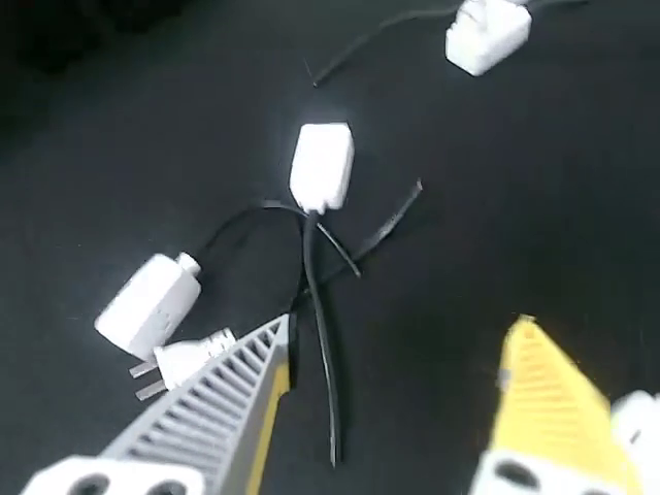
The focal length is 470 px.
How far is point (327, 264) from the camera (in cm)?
23.4
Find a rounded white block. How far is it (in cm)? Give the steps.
Position in the image: (151, 304)
Edge pixels: (127, 281), (179, 322)
Span in the image = √((179 − 127)² + (322 − 281)²) = 66 px
Physical span ≈ 3.2 cm
Depth = focal length × physical span ÷ span in the image = 470 × 3.2 ÷ 66 = 22.8 cm
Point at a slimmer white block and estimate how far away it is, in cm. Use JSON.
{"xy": [322, 164], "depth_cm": 24.7}
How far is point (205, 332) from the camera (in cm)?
23.2
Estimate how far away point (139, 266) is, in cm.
25.4
